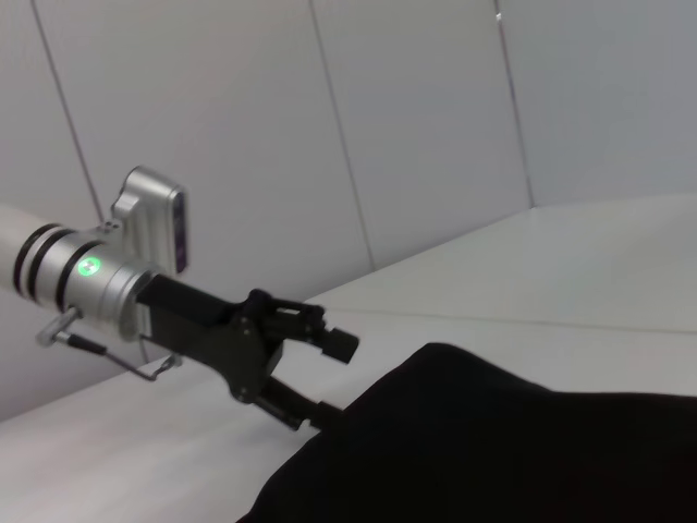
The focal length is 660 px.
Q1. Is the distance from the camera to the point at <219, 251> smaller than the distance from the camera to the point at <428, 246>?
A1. yes

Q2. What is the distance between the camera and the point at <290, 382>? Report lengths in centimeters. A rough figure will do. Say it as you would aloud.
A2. sixty-two centimetres

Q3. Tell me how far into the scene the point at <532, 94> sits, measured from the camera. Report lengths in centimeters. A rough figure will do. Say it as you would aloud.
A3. one hundred twenty-two centimetres

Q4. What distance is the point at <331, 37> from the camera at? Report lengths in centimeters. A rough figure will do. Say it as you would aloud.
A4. one hundred three centimetres

